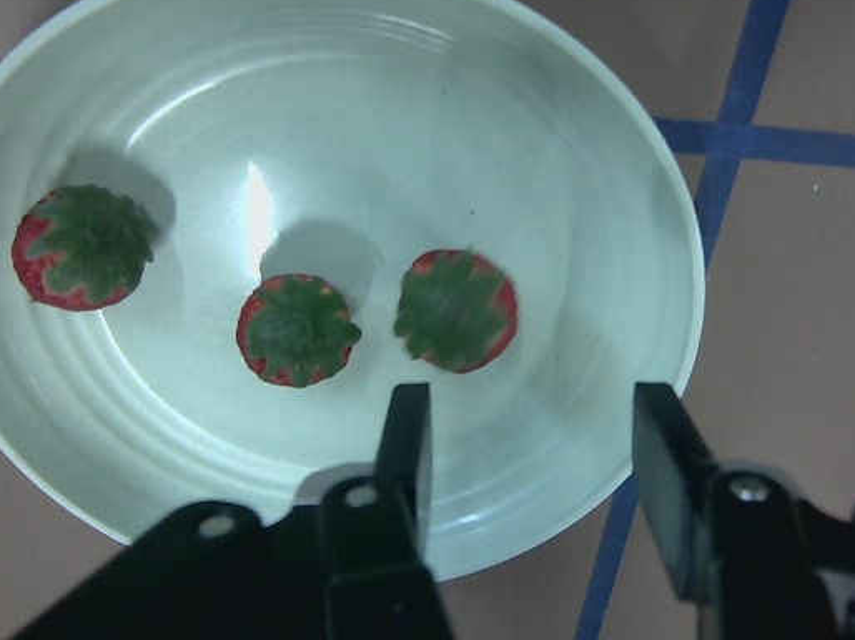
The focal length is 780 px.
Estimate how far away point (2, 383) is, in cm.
20.5
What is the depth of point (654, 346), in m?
0.218
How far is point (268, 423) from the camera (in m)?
0.237
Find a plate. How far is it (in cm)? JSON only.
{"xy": [335, 115], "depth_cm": 19.2}
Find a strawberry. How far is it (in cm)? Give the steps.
Location: (84, 241)
Edges: (65, 307), (101, 188)
Size in pixels = sqrt((101 - 65)^2 + (307 - 188)^2) = 124 px
Actual size: about 3.0 cm
Distance from the camera = focal length * actual size / size in pixels = 780 * 3.0 / 124 = 18.9 cm
